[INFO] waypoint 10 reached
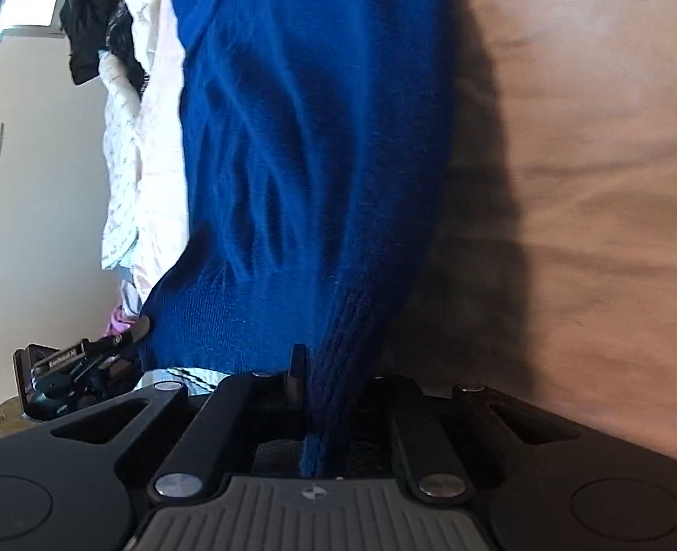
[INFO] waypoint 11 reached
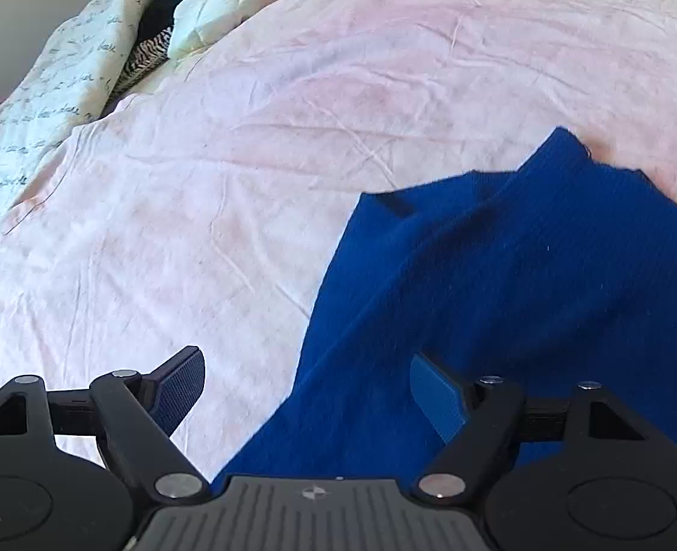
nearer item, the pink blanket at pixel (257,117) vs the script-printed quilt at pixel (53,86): the pink blanket
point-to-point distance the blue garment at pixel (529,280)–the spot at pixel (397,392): 7.6 centimeters
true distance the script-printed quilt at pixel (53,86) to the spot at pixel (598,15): 81.2 centimeters
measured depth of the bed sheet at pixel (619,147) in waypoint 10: 9.9 centimeters
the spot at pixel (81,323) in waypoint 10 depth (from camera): 212.6 centimeters
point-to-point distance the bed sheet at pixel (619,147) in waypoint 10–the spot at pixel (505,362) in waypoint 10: 7.4 centimeters
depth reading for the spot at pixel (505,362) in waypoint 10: 13.6 centimeters
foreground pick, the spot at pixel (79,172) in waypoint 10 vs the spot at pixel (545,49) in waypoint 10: the spot at pixel (545,49) in waypoint 10
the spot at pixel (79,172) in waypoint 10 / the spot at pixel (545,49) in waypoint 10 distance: 236.8 centimeters
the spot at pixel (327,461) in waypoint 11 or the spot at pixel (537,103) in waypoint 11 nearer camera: the spot at pixel (327,461) in waypoint 11
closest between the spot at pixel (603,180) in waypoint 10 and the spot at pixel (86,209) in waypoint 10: the spot at pixel (603,180) in waypoint 10
